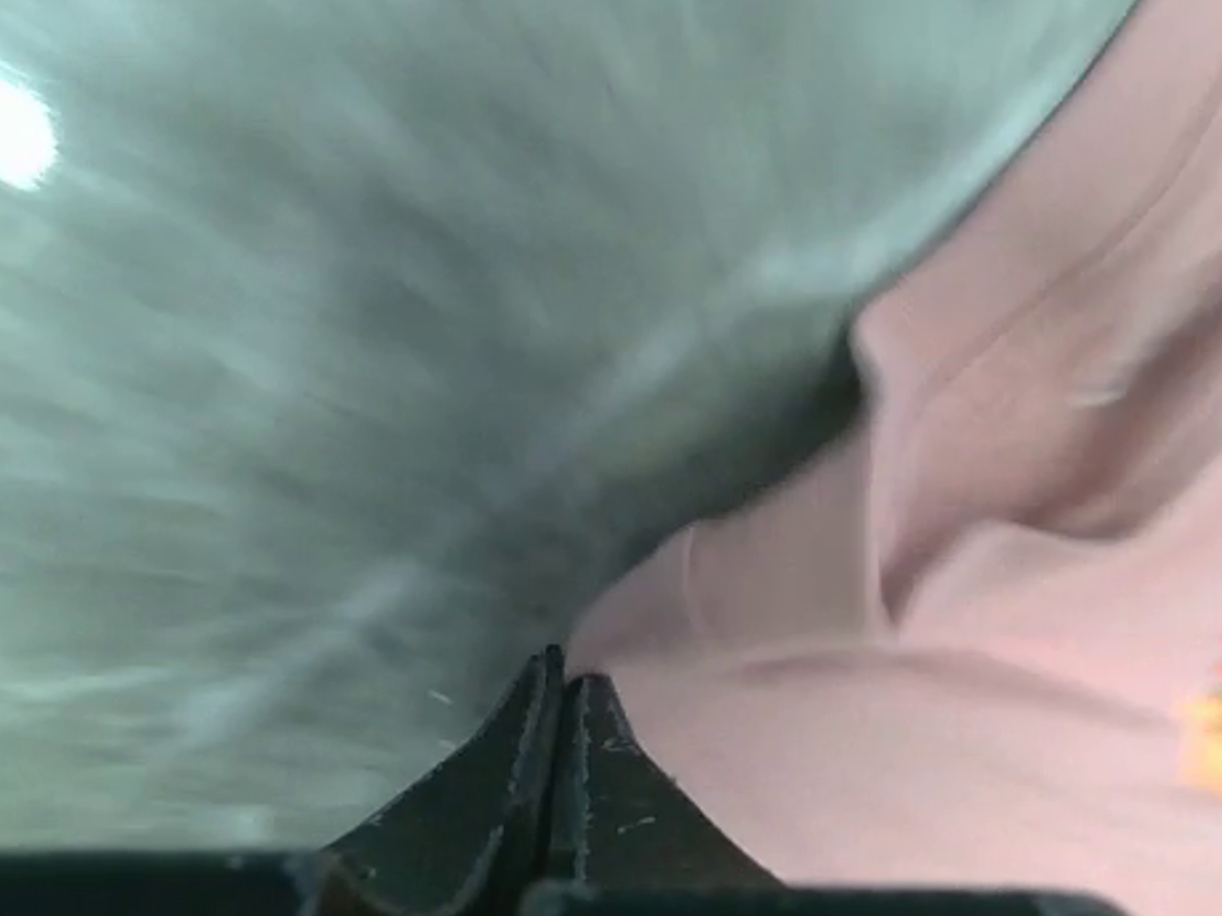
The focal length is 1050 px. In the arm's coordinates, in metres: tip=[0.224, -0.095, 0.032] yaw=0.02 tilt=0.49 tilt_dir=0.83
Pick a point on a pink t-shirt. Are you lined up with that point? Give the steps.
Pink t-shirt: at (1103, 621)
Spot straight below the gripper: (528, 601)
Gap right in the picture ≈ 0.111 m
Gap up in the picture ≈ -0.021 m
Picture right, in the arm's axes = (cos(yaw), sin(yaw)) = (cos(0.02), sin(0.02)) = (1.000, 0.020)
Picture up, in the arm's axes = (-sin(yaw), cos(yaw)) = (-0.020, 1.000)
Move = gap right × picture right + gap up × picture up = 0.111 × (1.000, 0.020) + (-0.021) × (-0.020, 1.000) = (0.111, -0.019) m
Target = tip + move = (0.224, -0.095) + (0.111, -0.019) = (0.335, -0.114) m
Length of the move = √(0.111² + (-0.019)²) = 0.113 m
Lined up (within 0.02 m)? 0.113 ≥ 0.02, so no
